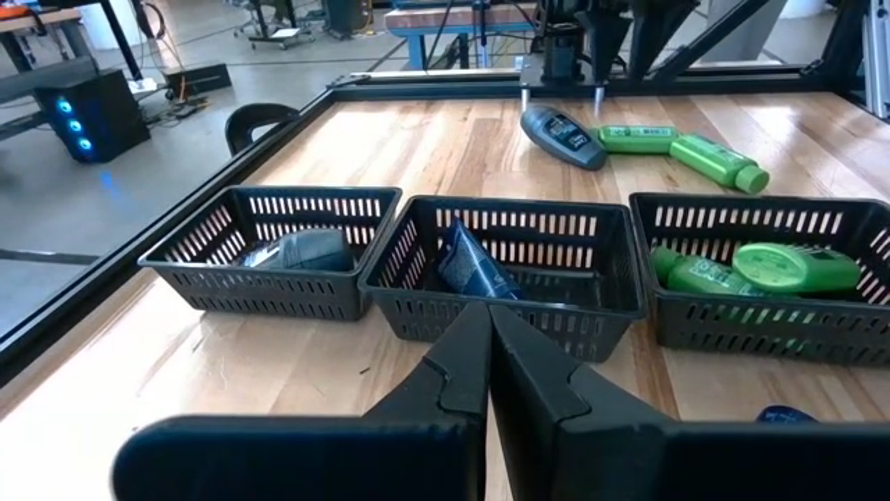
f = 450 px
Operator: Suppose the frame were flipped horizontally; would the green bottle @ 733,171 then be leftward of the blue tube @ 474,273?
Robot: yes
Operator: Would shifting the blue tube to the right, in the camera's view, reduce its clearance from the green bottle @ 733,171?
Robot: yes
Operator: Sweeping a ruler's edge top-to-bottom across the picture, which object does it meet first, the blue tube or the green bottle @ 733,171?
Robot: the green bottle
